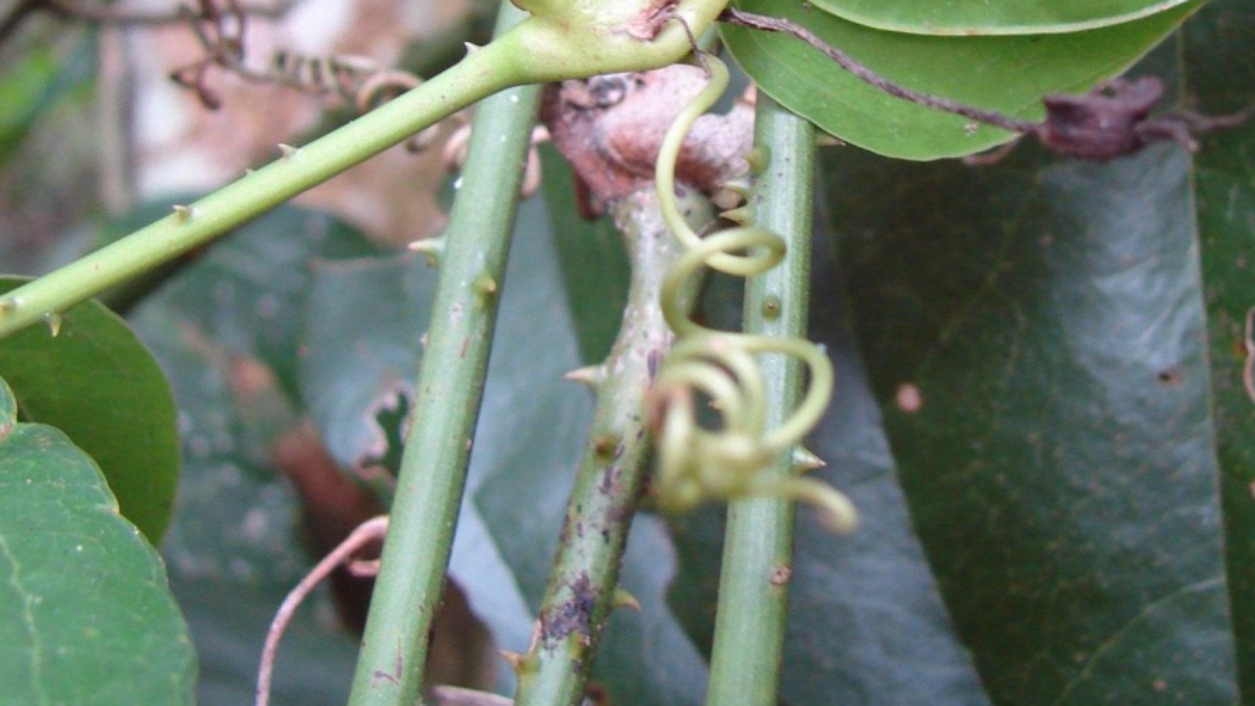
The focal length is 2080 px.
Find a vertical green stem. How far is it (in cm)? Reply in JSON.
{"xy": [757, 539], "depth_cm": 19.6}
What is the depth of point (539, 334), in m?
0.32
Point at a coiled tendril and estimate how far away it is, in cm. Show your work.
Pixel: (729, 358)
Opposite edges: (699, 55), (750, 497)
Size in pixels = sqrt((750 - 699)^2 + (497 - 55)^2) = 445 px
Real size: about 3.5 cm
Depth = focal length * real size / size in pixels = 2080 * 3.5 / 445 = 16.4 cm
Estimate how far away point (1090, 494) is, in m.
0.26
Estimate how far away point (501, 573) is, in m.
0.29
